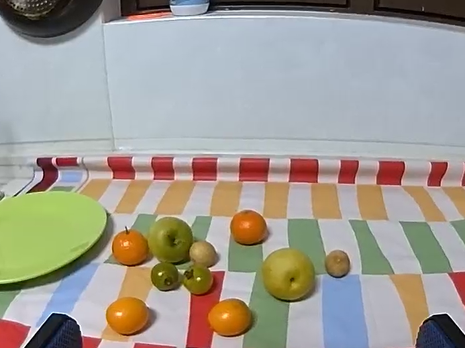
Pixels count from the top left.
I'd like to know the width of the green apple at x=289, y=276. Probably around 4.8 cm.
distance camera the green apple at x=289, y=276 Roughly 35.9 cm from the viewpoint.
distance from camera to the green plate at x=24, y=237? Close to 46.0 cm.
